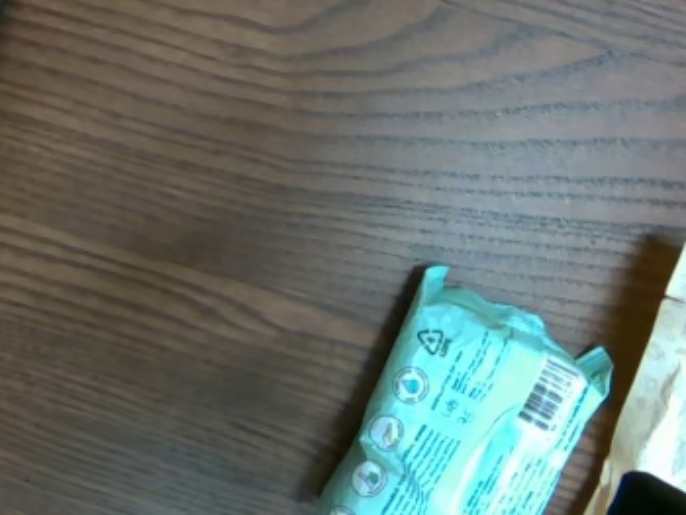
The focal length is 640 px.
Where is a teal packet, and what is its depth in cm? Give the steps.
Position in the image: (436, 494)
Opposite edges: (365, 419), (541, 512)
Size in pixels = sqrt((541 - 365)**2 + (512 - 419)**2) = 199 px
True size ~ 7.2 cm
Distance from the camera = focal length * true size / size in pixels = 640 * 7.2 / 199 = 23.2 cm
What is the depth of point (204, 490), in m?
0.26
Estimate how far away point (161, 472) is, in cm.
26.1
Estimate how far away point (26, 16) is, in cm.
24.9
